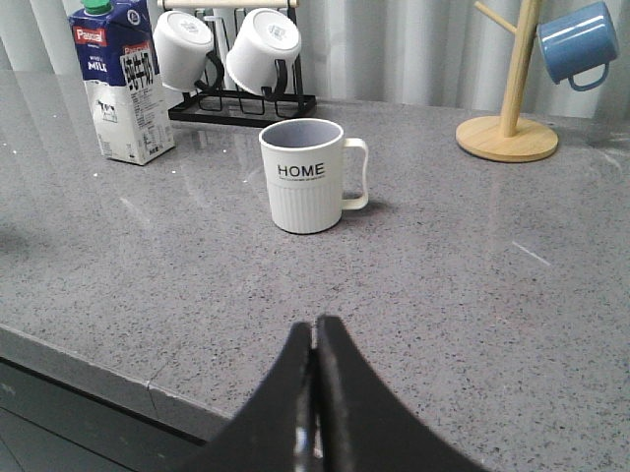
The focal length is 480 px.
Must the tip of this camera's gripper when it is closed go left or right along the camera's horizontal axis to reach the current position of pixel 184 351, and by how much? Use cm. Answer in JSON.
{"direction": "left", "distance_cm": 9.9}

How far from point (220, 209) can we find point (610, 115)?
54.9 centimetres

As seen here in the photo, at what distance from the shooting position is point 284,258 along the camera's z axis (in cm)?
44.8

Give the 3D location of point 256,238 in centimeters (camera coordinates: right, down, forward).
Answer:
(-6.2, 1.3, 47.9)

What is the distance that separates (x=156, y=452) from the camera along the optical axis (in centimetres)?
37.2

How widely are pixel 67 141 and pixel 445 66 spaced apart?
0.616 meters

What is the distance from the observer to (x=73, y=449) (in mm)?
440

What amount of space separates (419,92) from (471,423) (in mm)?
585

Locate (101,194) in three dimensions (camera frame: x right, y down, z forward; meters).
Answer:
(-0.269, -0.039, 0.601)

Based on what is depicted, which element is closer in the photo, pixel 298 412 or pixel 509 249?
pixel 298 412

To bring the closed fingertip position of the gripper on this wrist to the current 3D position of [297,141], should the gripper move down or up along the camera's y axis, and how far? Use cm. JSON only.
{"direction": "up", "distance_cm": 11.7}

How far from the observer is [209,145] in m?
0.707

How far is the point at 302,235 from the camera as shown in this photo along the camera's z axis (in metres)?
0.478

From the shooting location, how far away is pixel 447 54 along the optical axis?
2.402ft

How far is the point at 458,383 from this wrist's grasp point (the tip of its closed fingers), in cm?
22.7

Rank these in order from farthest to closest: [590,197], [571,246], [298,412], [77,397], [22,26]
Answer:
[22,26] → [590,197] → [571,246] → [77,397] → [298,412]

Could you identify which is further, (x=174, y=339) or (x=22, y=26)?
(x=22, y=26)

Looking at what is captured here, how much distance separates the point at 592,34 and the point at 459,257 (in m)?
0.252

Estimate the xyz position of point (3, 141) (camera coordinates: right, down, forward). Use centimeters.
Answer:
(-53.9, -14.5, 83.0)

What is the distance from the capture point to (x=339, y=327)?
0.106 meters

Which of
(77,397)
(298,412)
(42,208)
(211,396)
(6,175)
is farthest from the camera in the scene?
(6,175)

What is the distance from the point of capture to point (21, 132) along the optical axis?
0.862 meters

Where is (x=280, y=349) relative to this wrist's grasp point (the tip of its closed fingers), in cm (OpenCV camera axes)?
(-2.9, 5.8, 23.3)

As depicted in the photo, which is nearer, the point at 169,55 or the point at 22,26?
the point at 169,55

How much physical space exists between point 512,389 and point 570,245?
17.9cm

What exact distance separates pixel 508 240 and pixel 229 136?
448mm

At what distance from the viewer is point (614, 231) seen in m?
0.439
